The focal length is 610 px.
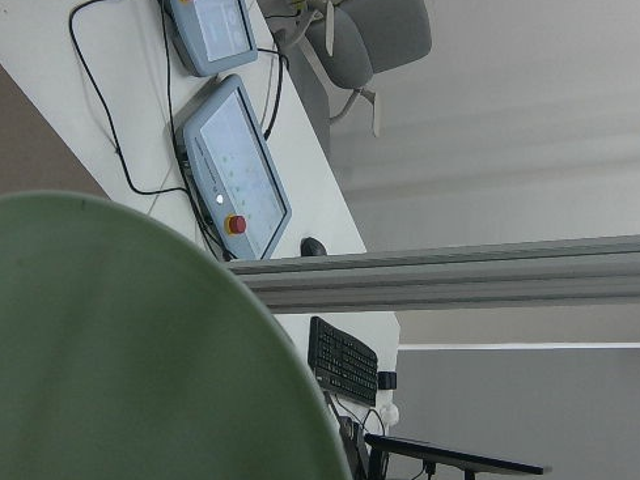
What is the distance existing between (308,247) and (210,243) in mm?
356

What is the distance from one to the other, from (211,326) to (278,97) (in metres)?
1.078

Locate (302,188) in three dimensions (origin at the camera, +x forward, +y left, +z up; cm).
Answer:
(131.5, 3.7, 11.1)

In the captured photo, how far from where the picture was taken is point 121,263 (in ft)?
0.617

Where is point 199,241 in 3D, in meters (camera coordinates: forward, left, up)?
(0.930, 0.184, -0.002)

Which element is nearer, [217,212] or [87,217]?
[87,217]

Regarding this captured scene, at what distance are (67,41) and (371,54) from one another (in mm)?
1636

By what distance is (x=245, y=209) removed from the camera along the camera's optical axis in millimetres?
1009

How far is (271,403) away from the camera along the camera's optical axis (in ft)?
0.615

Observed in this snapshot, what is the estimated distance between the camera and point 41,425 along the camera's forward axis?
184 mm

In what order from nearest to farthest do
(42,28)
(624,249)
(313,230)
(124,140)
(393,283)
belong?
1. (624,249)
2. (393,283)
3. (42,28)
4. (124,140)
5. (313,230)

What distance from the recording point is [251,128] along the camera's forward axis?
105.5 cm

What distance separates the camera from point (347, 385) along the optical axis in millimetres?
1414

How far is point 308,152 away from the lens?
1.358 metres

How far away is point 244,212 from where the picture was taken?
1.004 m

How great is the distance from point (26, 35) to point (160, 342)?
1.958ft

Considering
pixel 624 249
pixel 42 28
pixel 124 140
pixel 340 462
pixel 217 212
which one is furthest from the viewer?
pixel 217 212

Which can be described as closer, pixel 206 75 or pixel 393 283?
pixel 393 283

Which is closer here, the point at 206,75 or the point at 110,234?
the point at 110,234

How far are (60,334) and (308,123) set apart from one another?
122.4cm

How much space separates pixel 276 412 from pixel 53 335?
0.238ft

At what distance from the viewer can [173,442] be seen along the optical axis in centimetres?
18.5

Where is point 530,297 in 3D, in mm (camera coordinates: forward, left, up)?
(527, -181, -49)
